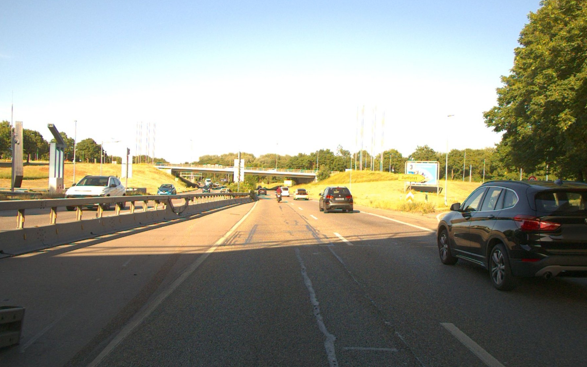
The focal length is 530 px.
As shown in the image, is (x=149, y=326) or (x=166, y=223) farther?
(x=166, y=223)

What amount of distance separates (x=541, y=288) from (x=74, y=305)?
5.87 m

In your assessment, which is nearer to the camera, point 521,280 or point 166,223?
point 521,280

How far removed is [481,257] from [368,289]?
217 centimetres

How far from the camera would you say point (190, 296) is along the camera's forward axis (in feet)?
24.5

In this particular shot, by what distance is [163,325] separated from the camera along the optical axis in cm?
581

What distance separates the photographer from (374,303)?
277 inches

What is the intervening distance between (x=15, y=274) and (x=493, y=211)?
7662 mm

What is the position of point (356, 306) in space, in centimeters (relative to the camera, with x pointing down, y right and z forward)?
(151, 81, 689)

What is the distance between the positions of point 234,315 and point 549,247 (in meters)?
3.99

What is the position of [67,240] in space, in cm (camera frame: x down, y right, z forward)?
(121, -507, 1196)

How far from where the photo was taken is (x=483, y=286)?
8.32 meters

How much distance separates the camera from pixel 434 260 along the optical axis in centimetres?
1127

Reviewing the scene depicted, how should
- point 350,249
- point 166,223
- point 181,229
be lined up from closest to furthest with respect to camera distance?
1. point 350,249
2. point 181,229
3. point 166,223

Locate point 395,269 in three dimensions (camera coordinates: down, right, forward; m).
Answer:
(1.54, 1.90, 9.96)

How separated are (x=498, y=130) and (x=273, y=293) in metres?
42.6

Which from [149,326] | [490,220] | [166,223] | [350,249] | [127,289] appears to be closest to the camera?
[149,326]

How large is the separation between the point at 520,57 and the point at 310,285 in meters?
19.7

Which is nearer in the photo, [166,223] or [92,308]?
[92,308]

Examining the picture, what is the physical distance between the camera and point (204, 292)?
768 centimetres

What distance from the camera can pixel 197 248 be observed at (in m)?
12.8

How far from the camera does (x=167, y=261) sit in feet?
34.5

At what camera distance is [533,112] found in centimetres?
2367
